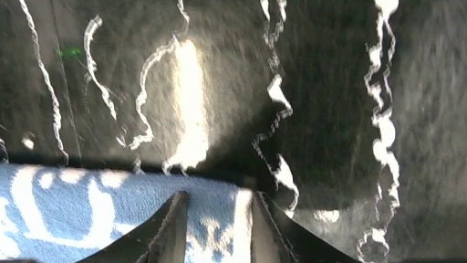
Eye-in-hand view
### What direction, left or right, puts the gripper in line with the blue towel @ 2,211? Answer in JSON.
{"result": "left"}

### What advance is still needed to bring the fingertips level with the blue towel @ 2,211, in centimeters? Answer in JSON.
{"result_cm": 1.2}

